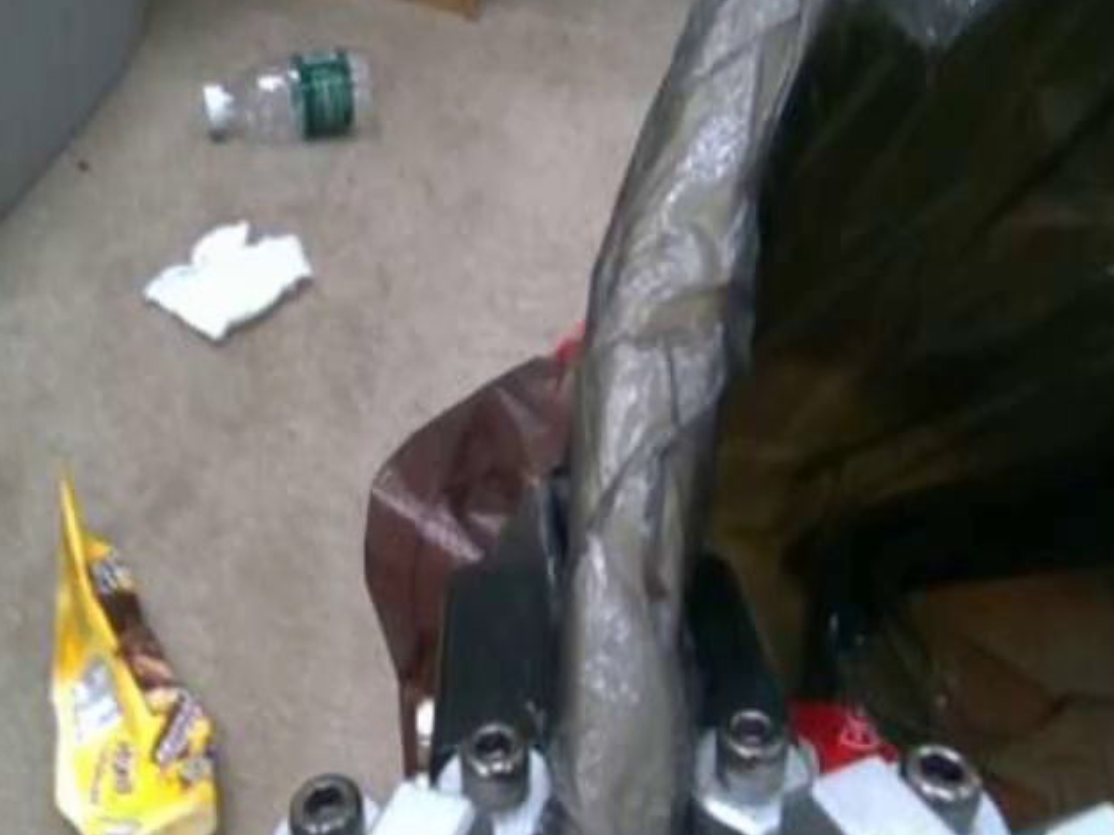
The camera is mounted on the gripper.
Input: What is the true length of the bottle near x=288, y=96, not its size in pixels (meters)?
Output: close to 0.170 m
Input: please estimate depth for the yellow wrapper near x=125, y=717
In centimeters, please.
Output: 45.9 cm.
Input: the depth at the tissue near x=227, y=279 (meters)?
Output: Somewhere near 0.725 m.
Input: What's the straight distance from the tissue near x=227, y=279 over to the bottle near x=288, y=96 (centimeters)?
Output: approx 24.0 cm
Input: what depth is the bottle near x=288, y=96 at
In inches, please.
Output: 35.1 in, roughly.
